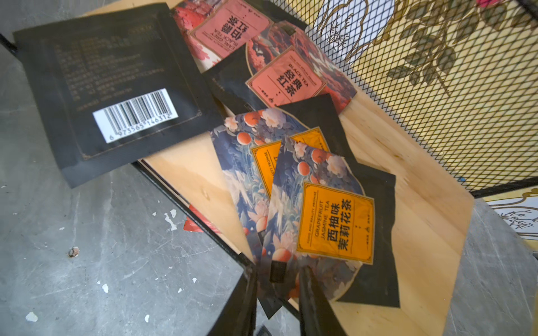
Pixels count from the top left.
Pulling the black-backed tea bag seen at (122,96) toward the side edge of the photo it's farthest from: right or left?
right
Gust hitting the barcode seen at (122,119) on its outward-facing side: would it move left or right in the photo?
right
